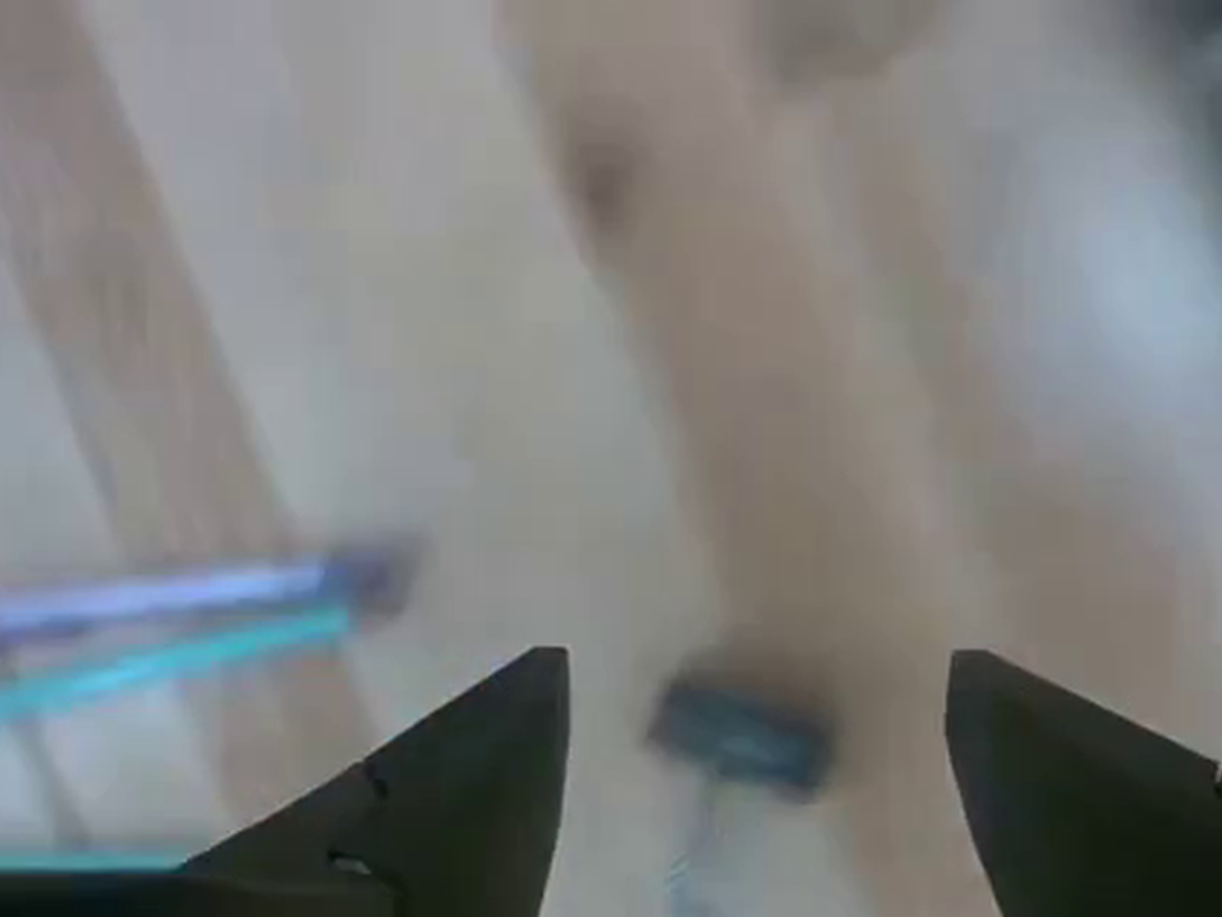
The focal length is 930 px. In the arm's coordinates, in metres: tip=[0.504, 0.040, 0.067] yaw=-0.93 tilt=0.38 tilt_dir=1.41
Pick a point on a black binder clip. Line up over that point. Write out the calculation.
Black binder clip: at (740, 731)
Going straight down, the gripper lands at: (826, 585)
Offset right in the picture ≈ -0.016 m
Offset up in the picture ≈ -0.030 m
Picture right, in the arm's axes = (cos(yaw), sin(yaw)) = (cos(-0.93), sin(-0.93)) = (0.598, -0.802)
Picture up, in the arm's axes = (-sin(yaw), cos(yaw)) = (0.802, 0.598)
Move = offset right × picture right + offset up × picture up = -0.016 × (0.598, -0.802) + (-0.030) × (0.802, 0.598) = (-0.034, -0.005) m
Target = tip + move = (0.504, 0.040) + (-0.034, -0.005) = (0.470, 0.035) m
Length of the move = √((-0.034)² + (-0.005)²) = 0.034 m
Lined up before moving (within 0.02 m)? 0.034 ≥ 0.02, so no
